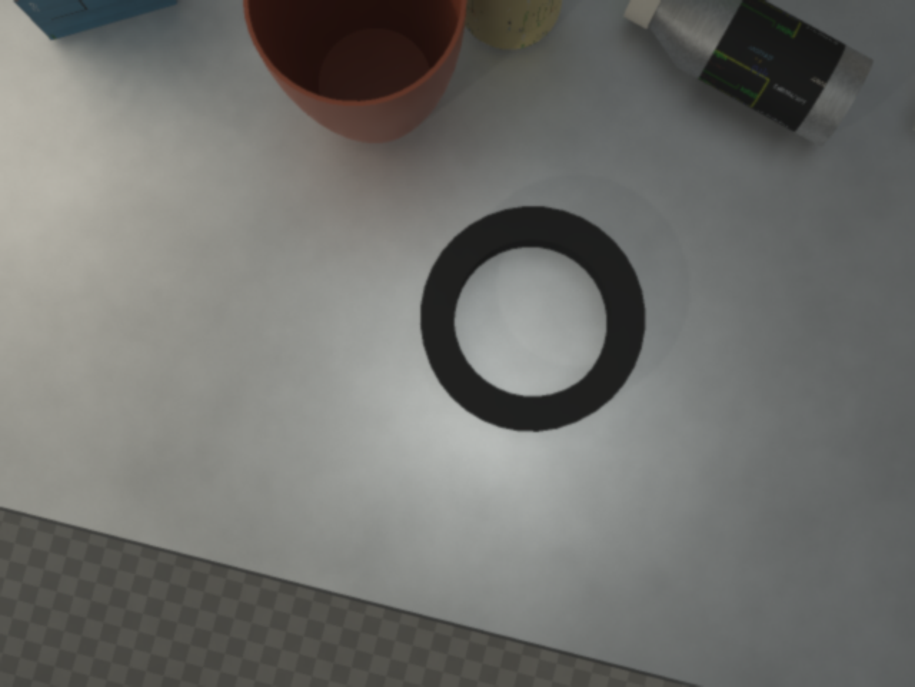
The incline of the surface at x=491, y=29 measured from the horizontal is 90 deg.
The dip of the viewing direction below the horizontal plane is 85 deg.
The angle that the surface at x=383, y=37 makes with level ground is 1 deg.
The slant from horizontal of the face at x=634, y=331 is 0 deg.
